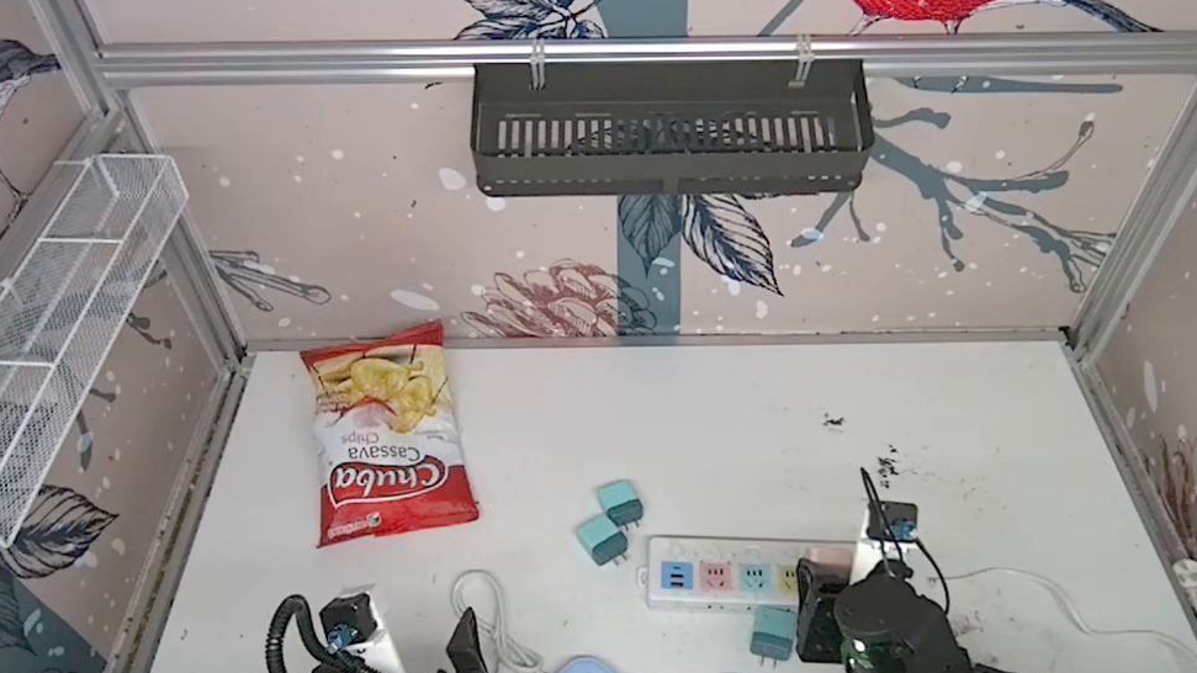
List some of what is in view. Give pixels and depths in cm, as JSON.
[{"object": "red white cassava chips bag", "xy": [391, 459], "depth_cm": 106.1}, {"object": "white strip power cable", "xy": [948, 501], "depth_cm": 106.8}]
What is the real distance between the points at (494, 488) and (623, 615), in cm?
22.0
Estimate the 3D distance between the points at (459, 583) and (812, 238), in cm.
62.6
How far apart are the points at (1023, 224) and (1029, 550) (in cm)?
42.2
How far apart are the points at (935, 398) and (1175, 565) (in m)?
0.330
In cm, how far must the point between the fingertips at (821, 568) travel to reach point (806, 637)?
11.0
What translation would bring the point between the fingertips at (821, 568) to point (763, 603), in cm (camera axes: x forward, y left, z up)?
13.1, 3.1, -5.9
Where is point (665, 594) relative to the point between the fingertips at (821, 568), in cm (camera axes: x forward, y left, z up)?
13.8, 13.5, -5.1
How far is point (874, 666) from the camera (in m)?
0.611
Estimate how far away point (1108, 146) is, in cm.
105.3
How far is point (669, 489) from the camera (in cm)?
106.5
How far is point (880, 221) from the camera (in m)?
1.142
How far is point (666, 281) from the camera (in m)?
1.215
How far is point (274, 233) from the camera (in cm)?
114.5
